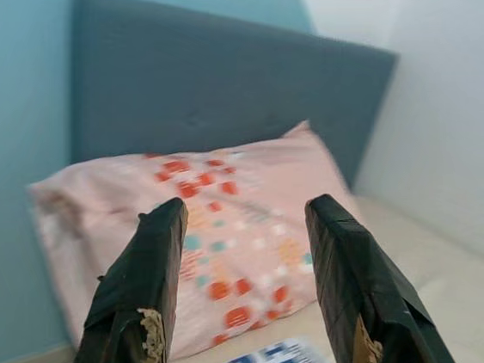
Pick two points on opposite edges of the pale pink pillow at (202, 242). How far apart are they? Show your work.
Physical size ~ 33.0 cm
Edge pixels: (186, 153), (220, 342)
Apparent size = sqrt((220 - 186)**2 + (342 - 153)**2) = 192 px
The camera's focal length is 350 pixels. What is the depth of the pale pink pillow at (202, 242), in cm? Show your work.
Distance = focal length * physical size / apparent size = 350 * 33.0 / 192 = 60.2 cm
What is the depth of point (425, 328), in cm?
6.4
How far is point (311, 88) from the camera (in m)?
0.845
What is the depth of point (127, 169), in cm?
57.8
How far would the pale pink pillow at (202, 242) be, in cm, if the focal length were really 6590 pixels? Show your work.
Distance = focal length * physical size / apparent size = 6590 * 33.0 / 192 = 1132.7 cm
